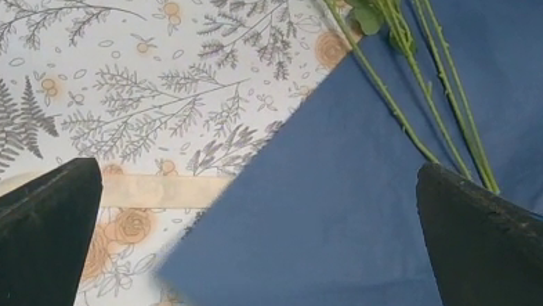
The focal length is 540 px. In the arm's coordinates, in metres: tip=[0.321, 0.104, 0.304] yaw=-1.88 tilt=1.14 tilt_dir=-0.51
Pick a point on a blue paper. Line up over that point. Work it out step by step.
Blue paper: pixel (307, 261)
Going straight down, the gripper lands at: (107, 206)
Error right in the picture ≈ 0.169 m
Error up in the picture ≈ -0.042 m
Picture right, in the arm's axes = (cos(yaw), sin(yaw)) = (cos(-1.88), sin(-1.88)) = (-0.304, -0.953)
Picture up, in the arm's axes = (-sin(yaw), cos(yaw)) = (0.953, -0.304)
Move = error right × picture right + error up × picture up = 0.169 × (-0.304, -0.953) + (-0.042) × (0.953, -0.304) = (-0.091, -0.148) m
Goal = tip + move = (0.321, 0.104) + (-0.091, -0.148) = (0.230, -0.044) m
Distance to move = √((-0.091)² + (-0.148)²) = 0.174 m
Lined up already (within 0.02 m)? 0.174 ≥ 0.02, so no
